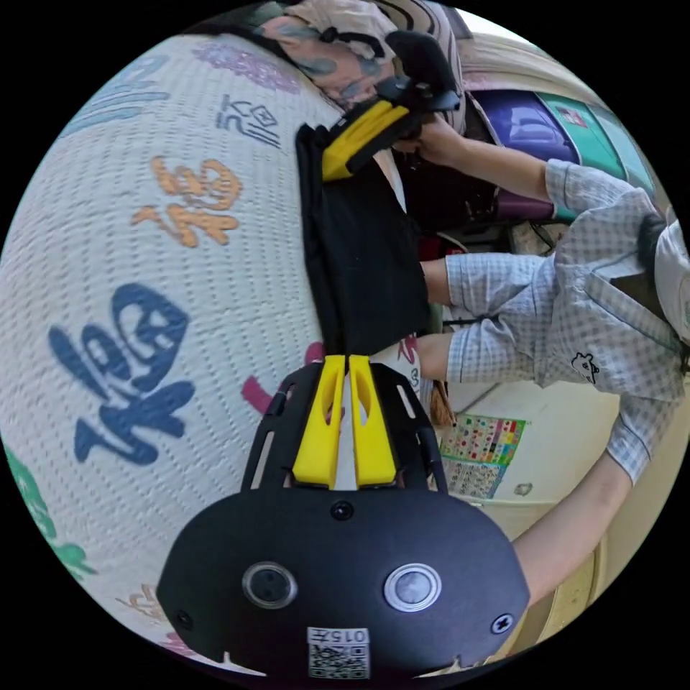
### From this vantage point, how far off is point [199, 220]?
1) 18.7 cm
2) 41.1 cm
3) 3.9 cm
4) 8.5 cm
4

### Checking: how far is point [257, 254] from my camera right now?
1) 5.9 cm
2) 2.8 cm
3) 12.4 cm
3

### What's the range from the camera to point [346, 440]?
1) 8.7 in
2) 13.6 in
1

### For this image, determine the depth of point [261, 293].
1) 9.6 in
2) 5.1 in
2

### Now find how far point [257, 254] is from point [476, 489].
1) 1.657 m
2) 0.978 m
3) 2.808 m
3

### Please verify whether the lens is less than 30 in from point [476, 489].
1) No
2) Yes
1

